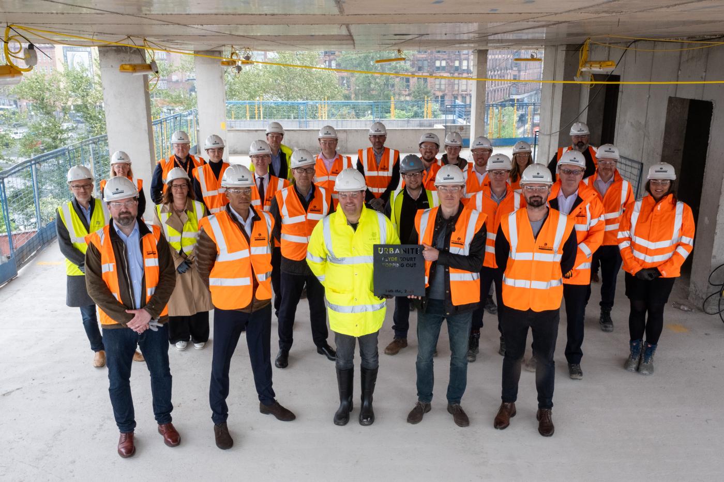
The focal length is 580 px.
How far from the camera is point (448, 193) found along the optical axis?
419 cm

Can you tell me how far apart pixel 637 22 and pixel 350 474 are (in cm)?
448

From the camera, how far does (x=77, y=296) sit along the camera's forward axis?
512 centimetres

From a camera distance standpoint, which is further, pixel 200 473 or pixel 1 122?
pixel 1 122

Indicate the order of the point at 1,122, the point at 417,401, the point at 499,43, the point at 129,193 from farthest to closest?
the point at 1,122 > the point at 499,43 > the point at 417,401 > the point at 129,193

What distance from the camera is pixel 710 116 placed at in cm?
834

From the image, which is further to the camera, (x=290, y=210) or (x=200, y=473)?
(x=290, y=210)

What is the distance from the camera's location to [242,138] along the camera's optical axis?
21.6 metres

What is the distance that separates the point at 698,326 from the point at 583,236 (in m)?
2.37

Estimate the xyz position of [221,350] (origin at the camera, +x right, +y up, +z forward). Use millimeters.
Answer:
(-1017, -791, 4207)

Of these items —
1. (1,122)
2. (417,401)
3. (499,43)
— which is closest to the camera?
(417,401)

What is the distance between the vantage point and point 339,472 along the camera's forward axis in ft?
13.1

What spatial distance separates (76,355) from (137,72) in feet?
13.1

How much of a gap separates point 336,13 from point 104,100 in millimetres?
6569

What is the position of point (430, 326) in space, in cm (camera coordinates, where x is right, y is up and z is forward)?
(51, -64, 438)

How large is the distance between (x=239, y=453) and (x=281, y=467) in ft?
1.20

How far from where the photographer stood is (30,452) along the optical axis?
4207 mm

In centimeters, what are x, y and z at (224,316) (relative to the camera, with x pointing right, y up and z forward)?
(-99, -55, 419)

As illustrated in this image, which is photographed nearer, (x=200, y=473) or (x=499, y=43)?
(x=200, y=473)

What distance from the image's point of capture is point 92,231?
5.07 metres

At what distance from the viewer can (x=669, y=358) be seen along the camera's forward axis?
557cm

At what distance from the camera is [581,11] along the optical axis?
4223mm

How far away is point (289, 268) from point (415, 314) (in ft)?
6.70
